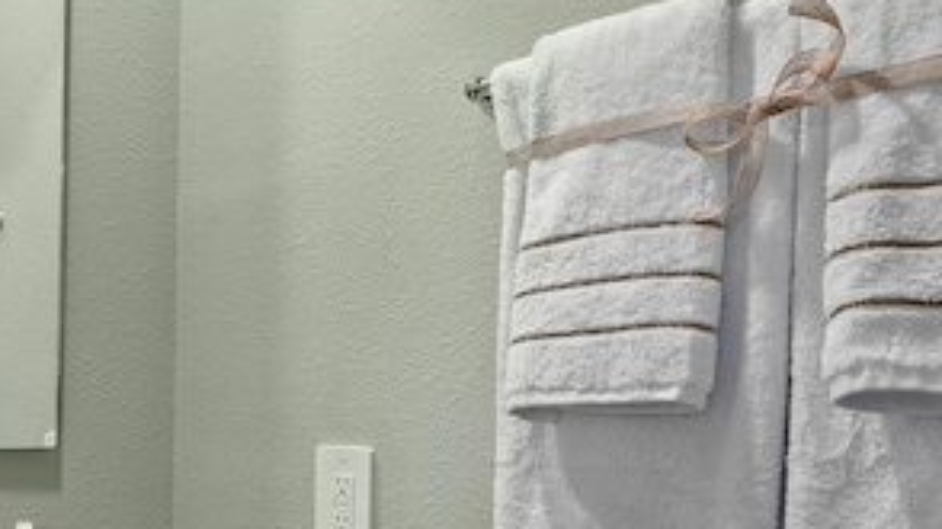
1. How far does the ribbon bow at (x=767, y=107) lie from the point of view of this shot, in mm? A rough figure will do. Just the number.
858
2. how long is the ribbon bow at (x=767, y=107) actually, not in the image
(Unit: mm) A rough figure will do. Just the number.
159
